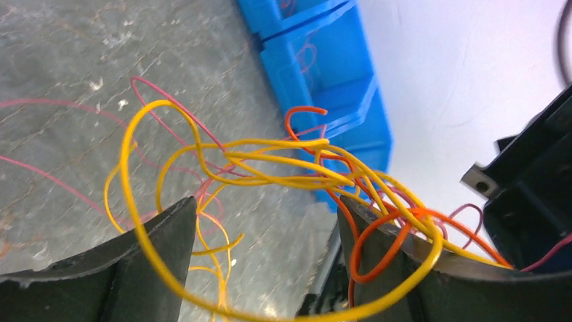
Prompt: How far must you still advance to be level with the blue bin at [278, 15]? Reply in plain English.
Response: The along-axis distance from the fingertips to the blue bin at [278, 15] works out to 33.6 centimetres.

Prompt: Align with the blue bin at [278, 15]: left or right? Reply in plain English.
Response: With the gripper as reference, the blue bin at [278, 15] sits to the right.

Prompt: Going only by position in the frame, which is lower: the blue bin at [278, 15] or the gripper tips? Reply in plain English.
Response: In the frame, the gripper tips appear lower than the blue bin at [278, 15].

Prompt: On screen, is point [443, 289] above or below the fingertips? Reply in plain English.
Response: In the 2D image, point [443, 289] is below the fingertips.

